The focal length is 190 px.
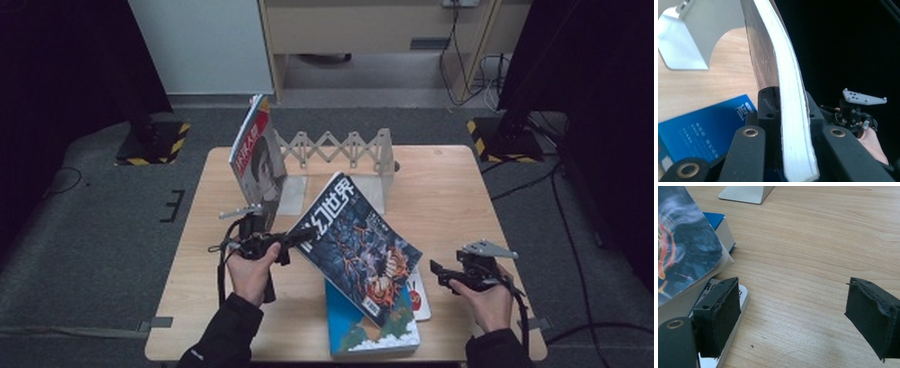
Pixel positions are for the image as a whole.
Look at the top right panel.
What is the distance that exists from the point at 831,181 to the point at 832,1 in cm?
128.4

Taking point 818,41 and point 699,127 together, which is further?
point 818,41

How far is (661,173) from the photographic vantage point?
0.669 ft

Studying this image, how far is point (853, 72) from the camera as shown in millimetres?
1168

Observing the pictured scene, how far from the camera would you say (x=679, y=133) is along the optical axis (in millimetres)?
198

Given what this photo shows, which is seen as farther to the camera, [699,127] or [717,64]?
[717,64]

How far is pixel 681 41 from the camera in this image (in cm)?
34.5

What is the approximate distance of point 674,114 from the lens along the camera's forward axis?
0.837 ft

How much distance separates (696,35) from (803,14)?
104.9 centimetres

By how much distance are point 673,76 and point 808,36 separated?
43.60 inches

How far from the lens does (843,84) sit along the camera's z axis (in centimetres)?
120.4

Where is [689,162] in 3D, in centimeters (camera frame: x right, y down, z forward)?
(-2.9, 2.3, 5.8)

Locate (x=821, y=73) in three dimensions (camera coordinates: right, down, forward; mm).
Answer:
(275, -114, 1263)

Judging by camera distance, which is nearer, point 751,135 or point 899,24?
point 751,135

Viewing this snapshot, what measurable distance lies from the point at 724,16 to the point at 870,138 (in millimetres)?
358

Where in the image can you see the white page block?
[795, 118]

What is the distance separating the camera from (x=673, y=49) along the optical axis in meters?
0.318

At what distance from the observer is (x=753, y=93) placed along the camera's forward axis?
1.437ft
